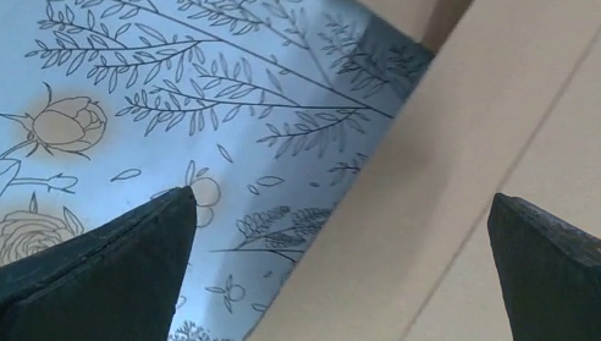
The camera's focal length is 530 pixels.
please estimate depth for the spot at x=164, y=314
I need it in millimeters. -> 133 mm
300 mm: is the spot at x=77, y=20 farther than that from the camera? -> no
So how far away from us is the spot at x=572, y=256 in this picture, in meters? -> 0.094 m
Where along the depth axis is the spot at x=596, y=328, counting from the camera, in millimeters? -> 85 mm
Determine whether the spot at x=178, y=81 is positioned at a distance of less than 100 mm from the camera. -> no
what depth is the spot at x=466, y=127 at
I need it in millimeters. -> 180 mm
